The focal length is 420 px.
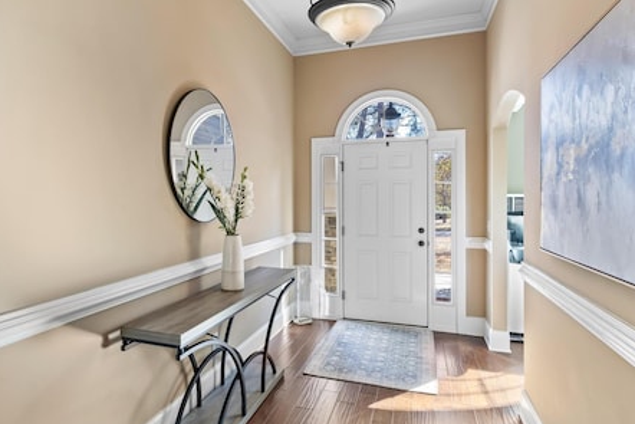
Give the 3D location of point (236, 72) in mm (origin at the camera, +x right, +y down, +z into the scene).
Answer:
(-655, -1113, 3254)

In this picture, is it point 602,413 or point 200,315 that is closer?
point 602,413

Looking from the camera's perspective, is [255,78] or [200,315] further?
[255,78]

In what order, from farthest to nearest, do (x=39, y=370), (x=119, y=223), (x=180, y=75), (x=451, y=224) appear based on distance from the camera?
(x=451, y=224)
(x=180, y=75)
(x=119, y=223)
(x=39, y=370)

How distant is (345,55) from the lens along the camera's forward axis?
4.58 m

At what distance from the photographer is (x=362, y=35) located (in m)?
2.29

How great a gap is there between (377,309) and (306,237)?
107 cm

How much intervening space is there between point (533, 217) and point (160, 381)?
2.29 meters

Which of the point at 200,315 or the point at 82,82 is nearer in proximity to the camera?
the point at 82,82

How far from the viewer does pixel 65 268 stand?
1.61 metres

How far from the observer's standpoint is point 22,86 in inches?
55.0

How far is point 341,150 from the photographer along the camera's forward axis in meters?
4.66

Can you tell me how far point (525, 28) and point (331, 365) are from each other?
108 inches

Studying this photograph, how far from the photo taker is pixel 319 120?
470cm

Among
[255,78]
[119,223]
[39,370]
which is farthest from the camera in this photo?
[255,78]

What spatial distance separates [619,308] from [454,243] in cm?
293

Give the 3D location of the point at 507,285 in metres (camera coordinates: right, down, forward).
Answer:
(1.70, 0.66, 4.13)

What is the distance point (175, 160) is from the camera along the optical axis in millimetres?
2332

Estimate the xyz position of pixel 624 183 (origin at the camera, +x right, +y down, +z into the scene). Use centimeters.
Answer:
(93, -9, 142)

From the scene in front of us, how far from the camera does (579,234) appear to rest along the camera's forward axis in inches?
70.9

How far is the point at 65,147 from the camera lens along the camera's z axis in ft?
5.24

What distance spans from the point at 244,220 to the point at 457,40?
2.82m

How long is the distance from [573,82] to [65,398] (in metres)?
2.42
